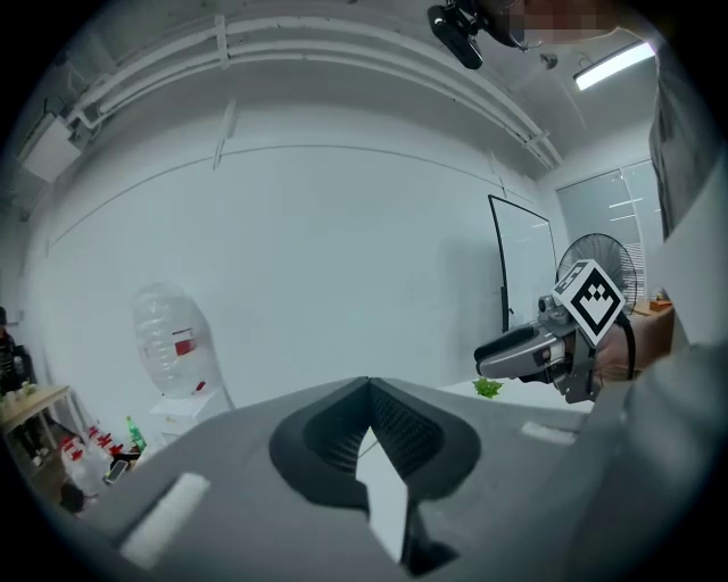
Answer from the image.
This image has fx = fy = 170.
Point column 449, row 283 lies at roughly 106.8 cm from the camera.
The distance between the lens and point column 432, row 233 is 103.6 cm.
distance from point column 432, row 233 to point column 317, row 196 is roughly 73.3 cm
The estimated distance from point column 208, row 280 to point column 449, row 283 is 138.7 cm.
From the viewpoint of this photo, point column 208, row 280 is 66.9 cm away.
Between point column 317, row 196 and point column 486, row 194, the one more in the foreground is point column 317, row 196.
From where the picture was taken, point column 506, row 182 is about 139.2 cm away.
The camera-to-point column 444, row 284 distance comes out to 105.3 cm.
